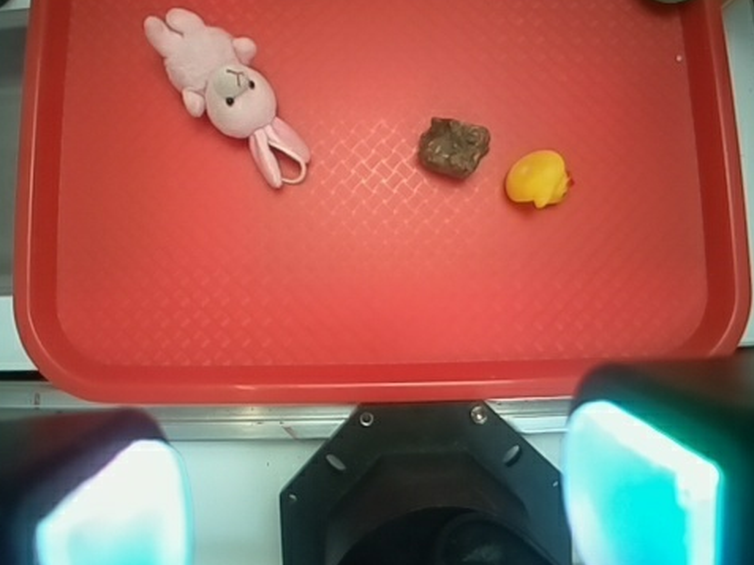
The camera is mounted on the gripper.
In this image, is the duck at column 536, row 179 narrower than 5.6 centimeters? yes
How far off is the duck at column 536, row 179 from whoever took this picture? 11.1 inches
